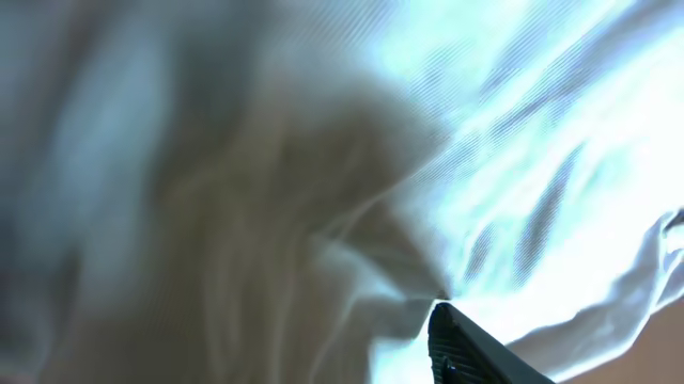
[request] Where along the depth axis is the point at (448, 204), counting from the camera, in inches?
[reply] roughly 4.4 in
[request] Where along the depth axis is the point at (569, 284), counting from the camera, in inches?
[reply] roughly 5.8 in
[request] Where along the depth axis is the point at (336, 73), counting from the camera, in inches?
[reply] roughly 3.3 in
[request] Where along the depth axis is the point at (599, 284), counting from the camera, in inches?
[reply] roughly 6.1 in
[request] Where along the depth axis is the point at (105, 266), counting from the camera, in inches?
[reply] roughly 3.0 in
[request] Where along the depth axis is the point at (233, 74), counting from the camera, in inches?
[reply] roughly 2.9 in
